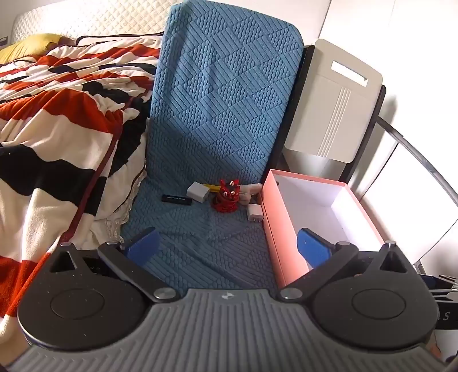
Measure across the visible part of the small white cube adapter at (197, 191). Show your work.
Physical size ≈ 6.1 cm
Opposite edges: (189, 187), (207, 197)
Apparent size = √((207 − 189)² + (197 − 187)²) = 21 px
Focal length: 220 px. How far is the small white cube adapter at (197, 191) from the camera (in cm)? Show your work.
Depth = focal length × physical size ÷ apparent size = 220 × 6.1 ÷ 21 = 63.9 cm
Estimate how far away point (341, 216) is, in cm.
68.3
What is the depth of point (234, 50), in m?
0.467
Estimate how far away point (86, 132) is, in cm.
38.7
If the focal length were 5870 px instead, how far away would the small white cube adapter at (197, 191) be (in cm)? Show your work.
Depth = focal length × physical size ÷ apparent size = 5870 × 6.1 ÷ 21 = 1705.1 cm
